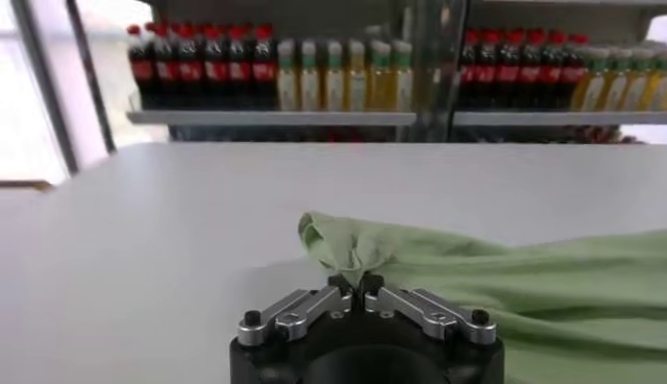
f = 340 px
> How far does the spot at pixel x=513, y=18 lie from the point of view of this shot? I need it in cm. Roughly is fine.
Its depth is about 129 cm.
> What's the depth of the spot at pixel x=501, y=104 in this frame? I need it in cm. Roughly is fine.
The camera is 112 cm from the spot at pixel x=501, y=104.
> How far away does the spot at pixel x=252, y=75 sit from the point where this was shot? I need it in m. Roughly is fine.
It's 1.04 m away.
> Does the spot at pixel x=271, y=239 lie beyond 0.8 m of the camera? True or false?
false
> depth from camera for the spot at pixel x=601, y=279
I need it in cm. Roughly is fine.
About 28 cm.
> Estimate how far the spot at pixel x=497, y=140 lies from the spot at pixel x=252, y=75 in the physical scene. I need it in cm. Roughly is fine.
Estimated: 92 cm.
